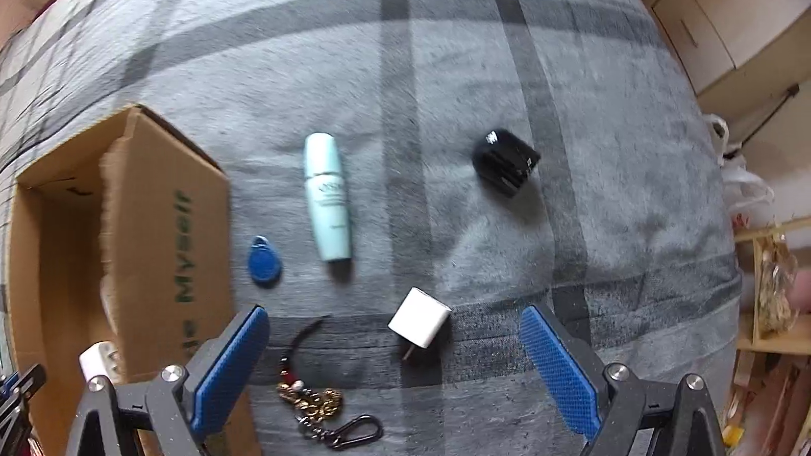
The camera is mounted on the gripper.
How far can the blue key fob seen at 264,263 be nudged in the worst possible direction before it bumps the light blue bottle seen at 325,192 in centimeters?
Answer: 3.2 cm.
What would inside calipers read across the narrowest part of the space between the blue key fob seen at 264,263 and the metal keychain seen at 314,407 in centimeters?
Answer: 3.9 cm.
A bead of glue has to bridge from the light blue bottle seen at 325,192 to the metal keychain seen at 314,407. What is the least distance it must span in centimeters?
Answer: 3.7 cm.
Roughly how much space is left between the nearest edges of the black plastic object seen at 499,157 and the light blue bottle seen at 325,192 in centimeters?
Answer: 8.6 cm.
